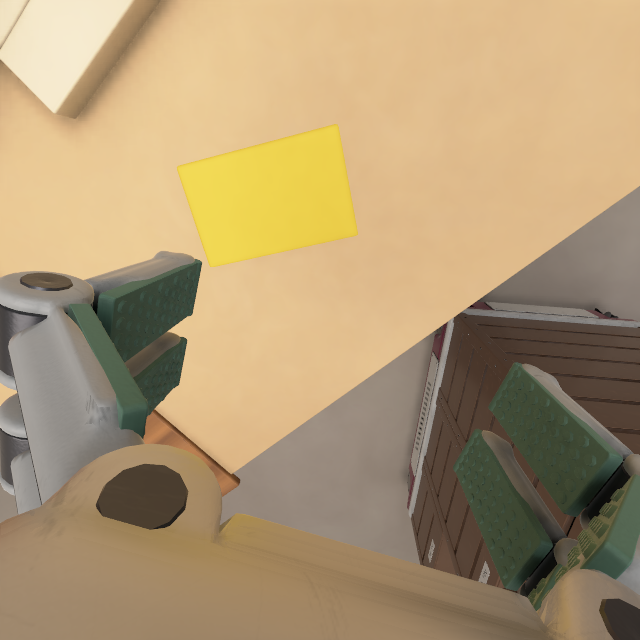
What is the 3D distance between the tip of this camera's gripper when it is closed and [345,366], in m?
0.22

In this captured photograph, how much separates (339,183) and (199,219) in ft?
0.41

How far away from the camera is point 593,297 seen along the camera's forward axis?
1.04 metres

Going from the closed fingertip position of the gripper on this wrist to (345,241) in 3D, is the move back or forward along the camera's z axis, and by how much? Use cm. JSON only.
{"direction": "forward", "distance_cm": 17.2}

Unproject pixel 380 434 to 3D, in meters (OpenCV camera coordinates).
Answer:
(0.222, 0.420, 1.266)

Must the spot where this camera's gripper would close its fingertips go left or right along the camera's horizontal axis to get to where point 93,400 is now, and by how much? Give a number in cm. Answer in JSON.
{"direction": "left", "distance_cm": 3.8}

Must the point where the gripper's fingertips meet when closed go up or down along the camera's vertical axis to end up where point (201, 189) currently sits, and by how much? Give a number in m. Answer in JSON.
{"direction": "up", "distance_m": 0.129}

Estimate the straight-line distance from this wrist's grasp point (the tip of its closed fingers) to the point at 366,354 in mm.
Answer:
213

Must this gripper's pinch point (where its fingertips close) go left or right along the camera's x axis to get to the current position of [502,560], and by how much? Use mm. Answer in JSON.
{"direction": "right", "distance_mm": 46}

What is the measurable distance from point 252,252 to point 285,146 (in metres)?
0.09

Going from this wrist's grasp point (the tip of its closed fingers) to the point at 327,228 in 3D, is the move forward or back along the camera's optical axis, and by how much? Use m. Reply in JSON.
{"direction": "forward", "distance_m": 0.168}

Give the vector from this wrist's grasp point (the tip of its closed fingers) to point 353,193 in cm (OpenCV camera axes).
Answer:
(2.1, -12.4, 15.8)

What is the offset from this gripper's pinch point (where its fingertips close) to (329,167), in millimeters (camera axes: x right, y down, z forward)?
(1, -142, 151)

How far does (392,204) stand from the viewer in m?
0.29

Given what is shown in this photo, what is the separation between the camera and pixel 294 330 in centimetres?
33.2

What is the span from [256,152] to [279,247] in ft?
0.25

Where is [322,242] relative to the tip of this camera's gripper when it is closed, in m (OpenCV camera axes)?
(-0.005, -0.087, 0.173)

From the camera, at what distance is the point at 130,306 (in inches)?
3.17

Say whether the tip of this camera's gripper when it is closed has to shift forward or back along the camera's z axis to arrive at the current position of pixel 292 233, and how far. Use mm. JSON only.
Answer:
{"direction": "forward", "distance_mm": 171}

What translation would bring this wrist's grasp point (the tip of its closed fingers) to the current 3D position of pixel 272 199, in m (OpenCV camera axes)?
(-0.047, -0.120, 0.162)
